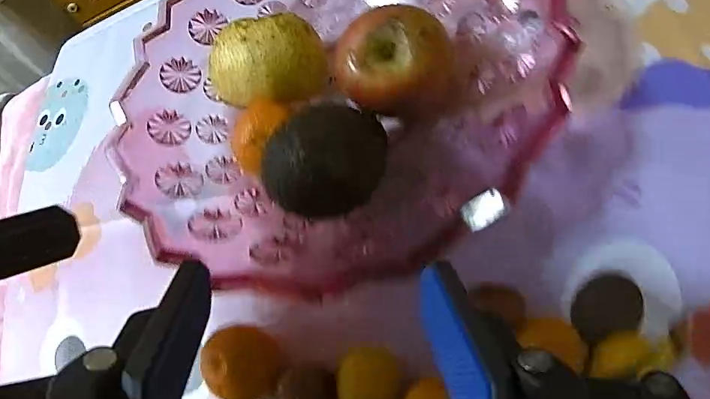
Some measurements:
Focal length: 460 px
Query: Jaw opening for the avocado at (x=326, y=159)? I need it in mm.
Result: My estimate is 55 millimeters.
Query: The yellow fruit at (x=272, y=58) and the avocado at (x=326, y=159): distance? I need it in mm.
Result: About 86 millimeters apart.
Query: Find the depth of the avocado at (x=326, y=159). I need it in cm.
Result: 19.9 centimeters.
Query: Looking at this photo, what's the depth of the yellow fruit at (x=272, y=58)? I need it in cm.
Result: The camera is 25.7 centimeters from the yellow fruit at (x=272, y=58).
